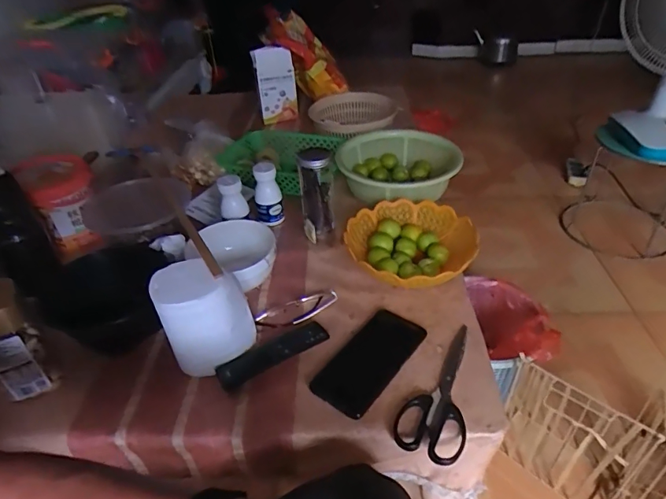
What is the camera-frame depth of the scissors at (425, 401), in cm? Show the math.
Edge pixels: (458, 330), (457, 460)
True size parallel to the image plane ≈ 15.5 cm
Size in the image = √((458 - 457)² + (460 - 330)²) = 130 px
Focal length ≈ 460 px
Distance from the camera = focal length × true size / size in the image = 460 × 15.5 / 130 = 54.8 cm
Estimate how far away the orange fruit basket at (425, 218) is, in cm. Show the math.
Edge pixels: (343, 241), (479, 241)
True size parallel to the image plane ≈ 21.3 cm
Size in the image = 479 - 343 = 136 px
Distance from the camera = focal length × true size / size in the image = 460 × 21.3 / 136 = 72.0 cm
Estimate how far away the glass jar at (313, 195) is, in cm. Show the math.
Edge pixels: (313, 147), (317, 243)
True size parallel to the image plane ≈ 15.8 cm
Size in the image = √((317 - 313)² + (243 - 147)²) = 96 px
Distance from the camera = focal length × true size / size in the image = 460 × 15.8 / 96 = 75.7 cm
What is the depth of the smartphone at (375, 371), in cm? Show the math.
Edge pixels: (403, 317), (331, 405)
True size parallel to the image plane ≈ 14.5 cm
Size in the image = √((403 - 331)² + (405 - 317)²) = 114 px
Distance from the camera = focal length × true size / size in the image = 460 × 14.5 / 114 = 58.5 cm
